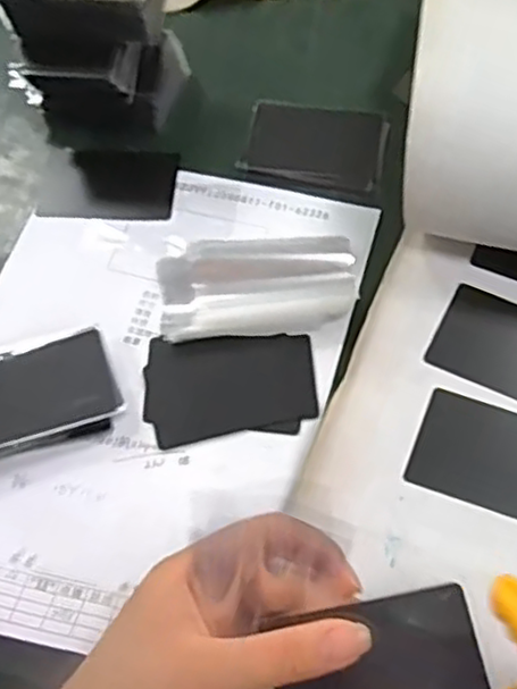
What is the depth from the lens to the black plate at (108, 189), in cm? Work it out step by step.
Opposite edges: (41, 183), (175, 189)
True size across the line of sight: about 8.6 cm
Size in pixels = sqrt((175 - 41)^2 + (189 - 183)^2) = 134 px
Focal length: about 760 px
Depth = focal length * true size / size in pixels = 760 * 8.6 / 134 = 48.8 cm
